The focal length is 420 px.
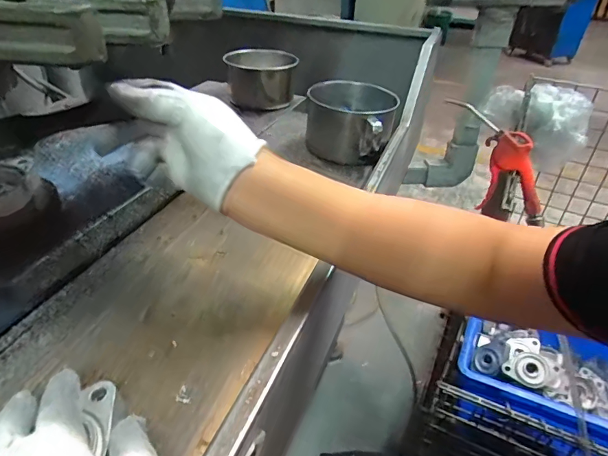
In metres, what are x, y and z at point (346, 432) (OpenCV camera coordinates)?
(0.114, 0.554, 1.132)

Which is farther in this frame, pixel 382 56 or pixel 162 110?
pixel 382 56

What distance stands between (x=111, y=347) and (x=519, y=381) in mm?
772

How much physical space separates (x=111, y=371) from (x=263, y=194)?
0.173 meters

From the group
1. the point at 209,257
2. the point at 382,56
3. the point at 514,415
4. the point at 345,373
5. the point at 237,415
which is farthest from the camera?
the point at 345,373

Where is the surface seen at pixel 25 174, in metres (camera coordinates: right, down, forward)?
(-0.262, -0.050, 0.386)

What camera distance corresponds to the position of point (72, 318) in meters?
0.329

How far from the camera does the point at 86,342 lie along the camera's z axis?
1.038 ft

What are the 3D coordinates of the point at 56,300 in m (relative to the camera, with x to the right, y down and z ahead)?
(-0.211, 0.062, 0.351)

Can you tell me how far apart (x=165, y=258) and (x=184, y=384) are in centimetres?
13.4

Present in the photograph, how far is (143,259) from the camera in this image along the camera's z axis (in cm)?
38.9

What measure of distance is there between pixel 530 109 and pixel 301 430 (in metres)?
0.982

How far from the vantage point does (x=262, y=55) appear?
2.699 feet

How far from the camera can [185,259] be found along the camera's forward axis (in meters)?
0.396

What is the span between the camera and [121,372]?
1.002 feet

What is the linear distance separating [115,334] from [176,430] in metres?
0.099

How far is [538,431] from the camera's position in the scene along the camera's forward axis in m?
0.701

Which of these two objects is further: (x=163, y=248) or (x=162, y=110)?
(x=163, y=248)

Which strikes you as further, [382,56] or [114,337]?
[382,56]

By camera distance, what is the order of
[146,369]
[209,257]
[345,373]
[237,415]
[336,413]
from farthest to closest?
[345,373], [336,413], [209,257], [146,369], [237,415]

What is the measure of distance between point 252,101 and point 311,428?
86.4 centimetres

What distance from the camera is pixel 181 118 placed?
0.288m

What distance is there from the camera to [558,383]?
815 mm
